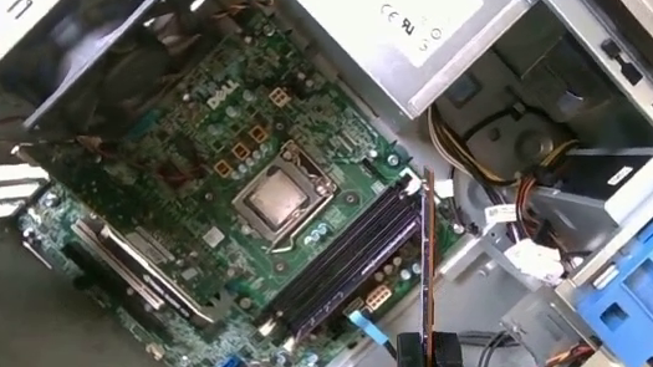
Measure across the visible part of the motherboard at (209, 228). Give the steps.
Physical span ≈ 24.4 cm
Edge pixels: (118, 318), (346, 94)
Apparent span = sqrt((346 - 118)^2 + (318 - 94)^2) = 320 px
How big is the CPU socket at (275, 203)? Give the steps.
Physical span ≈ 6.7 cm
Edge pixels: (252, 227), (316, 164)
Apparent span = sqrt((316 - 252)^2 + (227 - 164)^2) = 90 px
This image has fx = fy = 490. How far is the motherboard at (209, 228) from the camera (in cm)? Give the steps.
Distance = focal length * physical span / apparent span = 490 * 24.4 / 320 = 37.4 cm
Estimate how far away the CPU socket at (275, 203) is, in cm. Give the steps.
Distance = focal length * physical span / apparent span = 490 * 6.7 / 90 = 36.5 cm
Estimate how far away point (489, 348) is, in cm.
38.2
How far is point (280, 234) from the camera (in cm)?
36.9
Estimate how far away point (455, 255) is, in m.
0.386
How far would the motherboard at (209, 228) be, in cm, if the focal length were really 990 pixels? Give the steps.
Distance = focal length * physical span / apparent span = 990 * 24.4 / 320 = 75.5 cm
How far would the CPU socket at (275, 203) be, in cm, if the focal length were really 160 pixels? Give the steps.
Distance = focal length * physical span / apparent span = 160 * 6.7 / 90 = 11.9 cm
